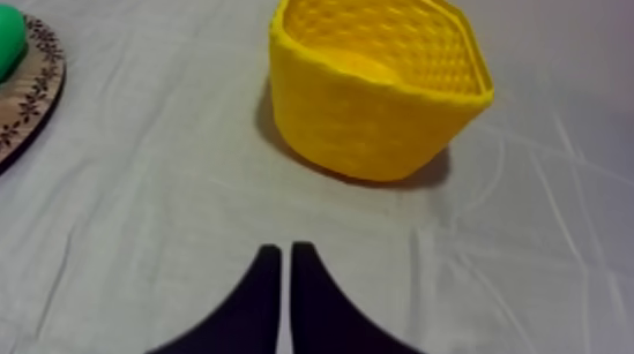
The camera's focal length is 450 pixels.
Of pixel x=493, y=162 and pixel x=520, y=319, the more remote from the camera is pixel x=493, y=162.
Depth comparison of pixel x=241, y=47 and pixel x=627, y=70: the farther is pixel x=627, y=70.
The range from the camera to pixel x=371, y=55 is 48.9 cm.
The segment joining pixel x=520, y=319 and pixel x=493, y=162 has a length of 18.1 cm.
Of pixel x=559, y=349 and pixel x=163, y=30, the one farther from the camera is pixel x=163, y=30.
